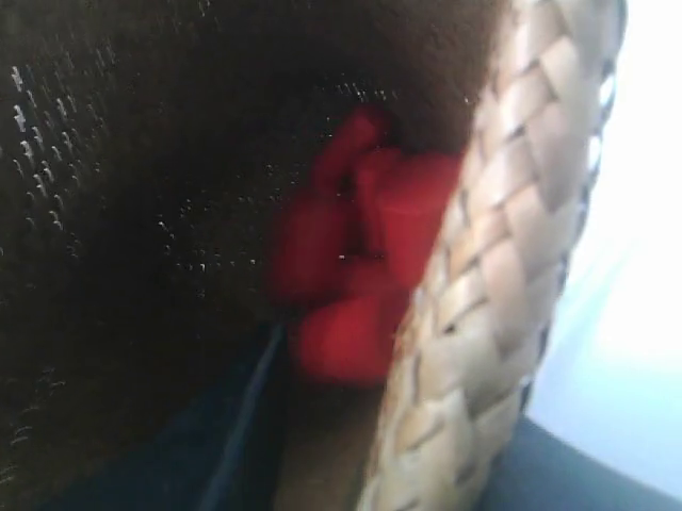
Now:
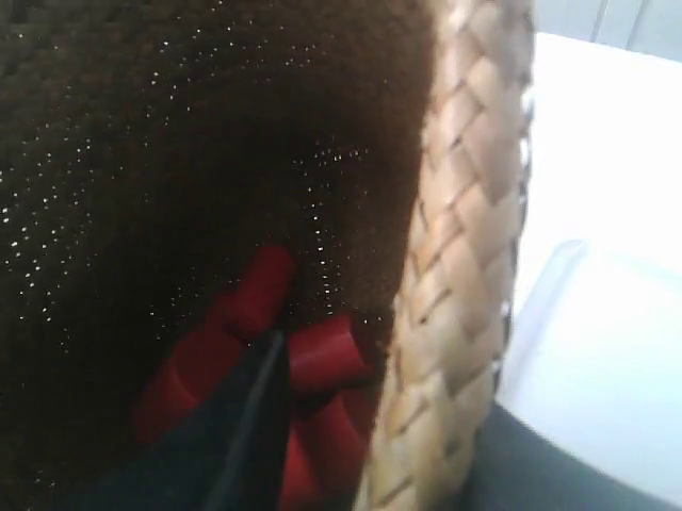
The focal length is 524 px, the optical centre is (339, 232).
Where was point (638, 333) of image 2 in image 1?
out of view
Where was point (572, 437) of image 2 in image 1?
[661, 398]
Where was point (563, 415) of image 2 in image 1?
[652, 375]
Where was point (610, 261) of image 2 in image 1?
out of view
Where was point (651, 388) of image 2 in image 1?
out of view
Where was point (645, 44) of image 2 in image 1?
out of view
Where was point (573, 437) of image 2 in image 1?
[662, 398]
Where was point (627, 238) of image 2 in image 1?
out of view
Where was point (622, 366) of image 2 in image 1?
out of view
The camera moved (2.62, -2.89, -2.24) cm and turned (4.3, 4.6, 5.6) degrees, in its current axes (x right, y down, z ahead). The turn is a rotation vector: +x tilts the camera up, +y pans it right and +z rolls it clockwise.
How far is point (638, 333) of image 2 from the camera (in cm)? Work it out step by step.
In image 1: out of view, so can't triangulate
Estimated depth ≈ 39.7 cm
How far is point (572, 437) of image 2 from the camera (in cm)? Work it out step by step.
In image 1: (661, 398)
Lens distortion: small
Corrected for the turn = (661, 398) rotated by (-4.3, -4.6, -5.6) degrees = (628, 404)
Parallax in x = 628 - 572 = 56 px
Pixels from centre = 628 - 339 = 289 px
Depth = (focal length * move right - pixels from centre * move ahead) / parallax = (524 * 2.62 - 289 * (-2.24)) / 56 = (1372.88 - (-647.36)) / 56 = 2020.24 / 56 = 36.1 cm
